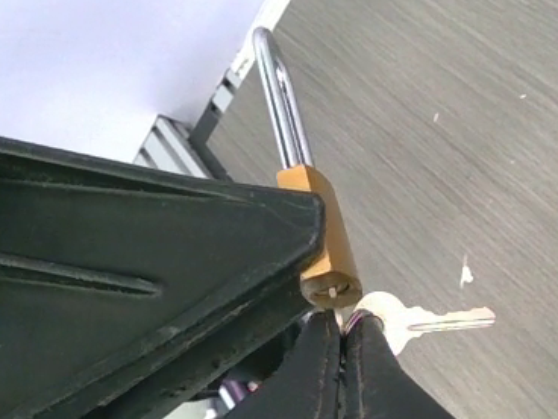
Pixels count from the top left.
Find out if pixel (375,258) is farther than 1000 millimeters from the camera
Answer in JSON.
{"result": false}
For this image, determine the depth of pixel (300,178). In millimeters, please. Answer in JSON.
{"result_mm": 142}
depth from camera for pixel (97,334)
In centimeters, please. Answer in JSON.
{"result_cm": 13.3}
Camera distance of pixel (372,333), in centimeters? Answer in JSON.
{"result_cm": 12.5}
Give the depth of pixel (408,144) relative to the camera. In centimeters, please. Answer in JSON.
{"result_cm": 49.7}
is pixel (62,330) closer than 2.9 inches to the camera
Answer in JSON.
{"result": false}
